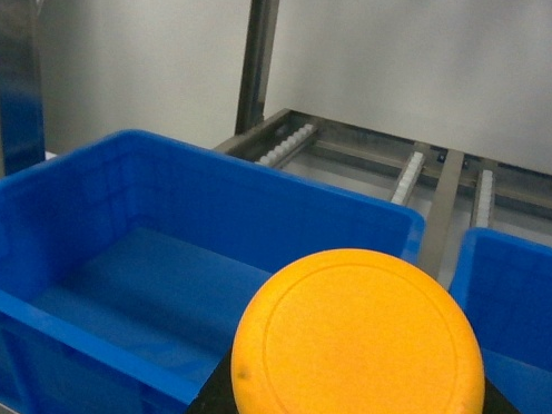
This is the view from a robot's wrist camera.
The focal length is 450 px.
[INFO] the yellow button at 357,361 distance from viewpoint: 6.2 cm.
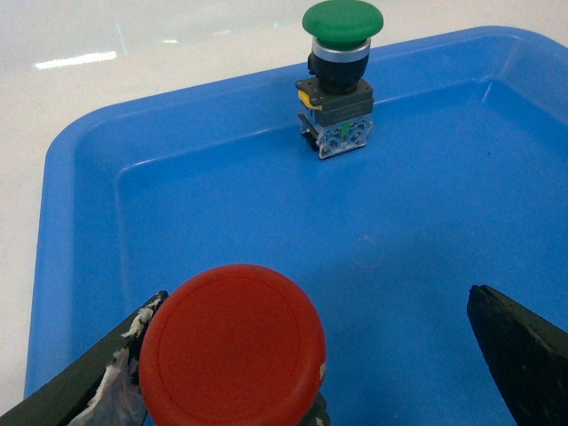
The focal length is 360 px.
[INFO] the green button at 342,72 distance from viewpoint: 17.4 cm.
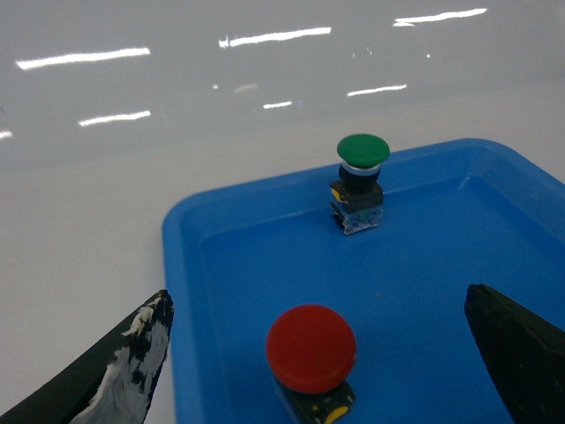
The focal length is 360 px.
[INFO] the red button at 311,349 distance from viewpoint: 14.5 cm.
